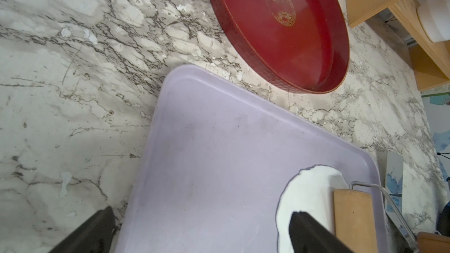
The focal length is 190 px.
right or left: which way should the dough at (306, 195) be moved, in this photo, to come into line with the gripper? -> left
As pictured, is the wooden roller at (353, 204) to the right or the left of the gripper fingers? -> right
